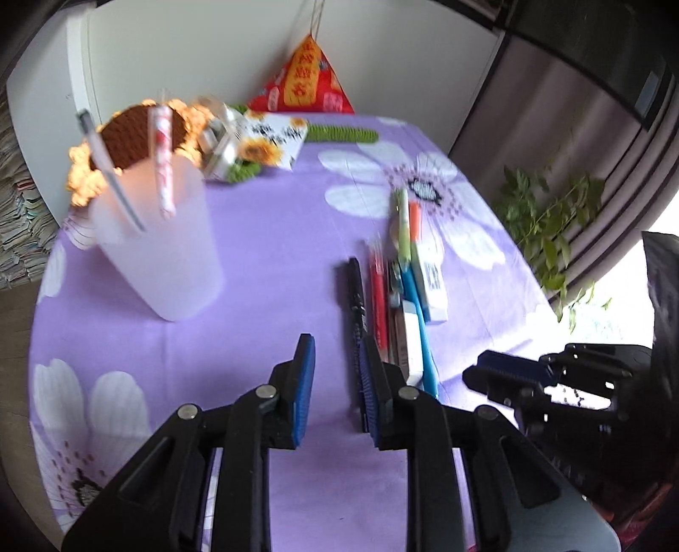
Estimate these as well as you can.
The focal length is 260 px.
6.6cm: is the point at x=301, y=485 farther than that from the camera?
yep
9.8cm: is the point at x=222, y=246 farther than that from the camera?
yep
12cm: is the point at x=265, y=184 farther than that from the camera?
yep
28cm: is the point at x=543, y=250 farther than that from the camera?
yep
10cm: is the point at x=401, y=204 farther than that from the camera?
yep
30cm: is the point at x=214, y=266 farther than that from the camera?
nope
